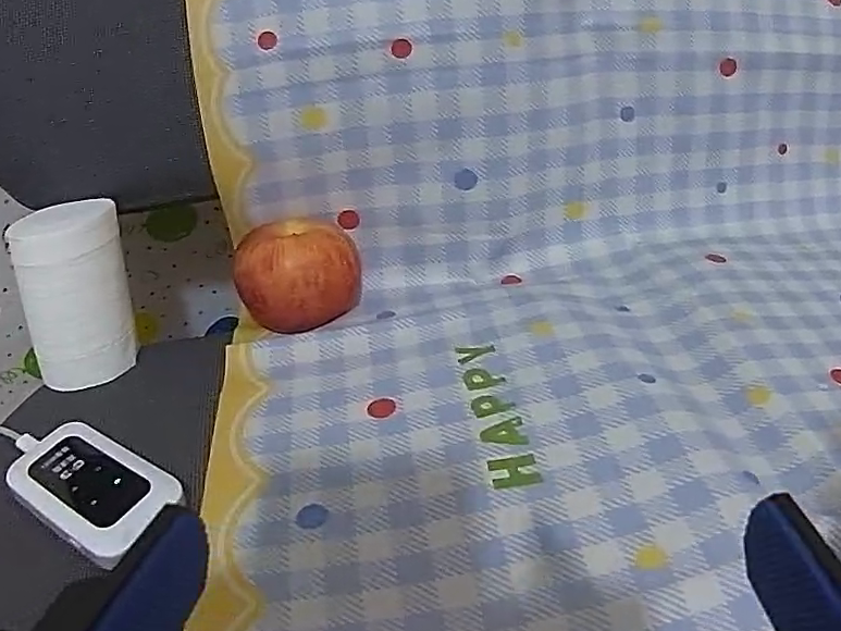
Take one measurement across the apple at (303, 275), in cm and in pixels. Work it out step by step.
Actual span ≈ 8.0 cm
Endpoints: (233, 275), (360, 275)
Span in pixels = 360 − 233 = 127 px
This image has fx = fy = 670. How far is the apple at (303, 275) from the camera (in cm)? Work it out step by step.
Distance from the camera = focal length × actual span ÷ span in pixels = 670 × 8.0 ÷ 127 = 42.2 cm
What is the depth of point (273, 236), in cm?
40.1
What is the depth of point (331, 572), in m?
0.266
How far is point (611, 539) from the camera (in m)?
0.267
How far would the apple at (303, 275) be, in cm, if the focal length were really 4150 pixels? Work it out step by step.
Distance from the camera = focal length × actual span ÷ span in pixels = 4150 × 8.0 ÷ 127 = 261.4 cm
